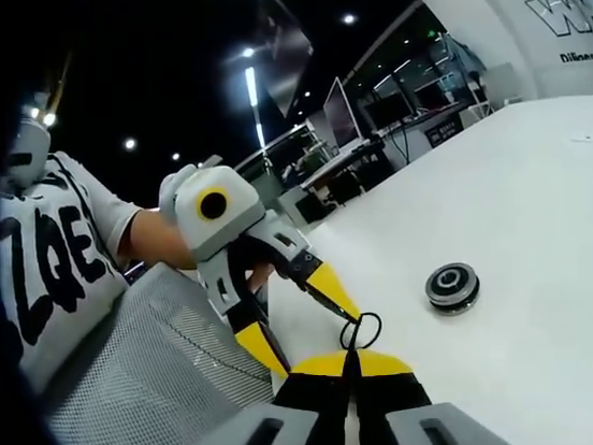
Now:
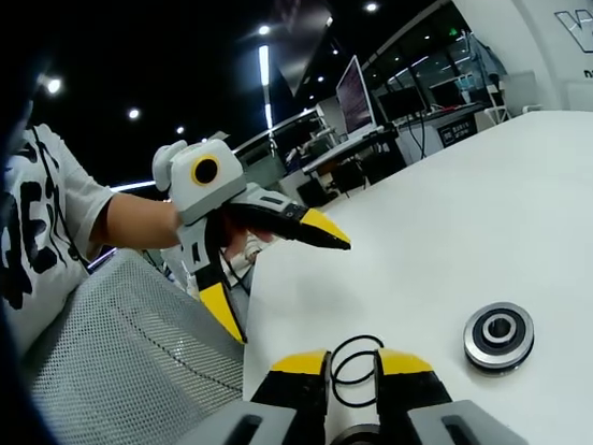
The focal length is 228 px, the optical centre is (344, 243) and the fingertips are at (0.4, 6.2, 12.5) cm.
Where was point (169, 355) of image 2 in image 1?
[206, 349]
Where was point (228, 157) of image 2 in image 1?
[236, 187]
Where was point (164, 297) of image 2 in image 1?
[198, 302]
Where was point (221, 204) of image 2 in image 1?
[238, 236]
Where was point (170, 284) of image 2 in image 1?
[201, 292]
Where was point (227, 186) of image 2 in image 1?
[239, 218]
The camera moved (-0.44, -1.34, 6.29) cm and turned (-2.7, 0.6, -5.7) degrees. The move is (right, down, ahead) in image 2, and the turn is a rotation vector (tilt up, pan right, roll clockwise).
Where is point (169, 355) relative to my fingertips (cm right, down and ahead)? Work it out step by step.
Same point in image 1: (206, 349)
Lens distortion: too large to triangulate
Depth by eye ≈ 14.6 cm
Right of the camera ≈ -16.4 cm
Down from the camera ≈ 10.4 cm
Offset = (right, down, depth) - fingertips = (-16.4, 10.4, 14.6) - (0.4, 6.2, 12.5) = (-16.8, 4.2, 2.1) cm
Between the fingers? no
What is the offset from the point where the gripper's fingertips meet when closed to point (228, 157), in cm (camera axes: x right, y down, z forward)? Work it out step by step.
Same point in image 1: (236, 187)
Lens distortion: too large to triangulate
Depth by eye ≈ 18.1 cm
Right of the camera ≈ -10.8 cm
Down from the camera ≈ -8.0 cm
Offset = (right, down, depth) - fingertips = (-10.8, -8.0, 18.1) - (0.4, 6.2, 12.5) = (-11.2, -14.2, 5.6) cm
Between the fingers? no
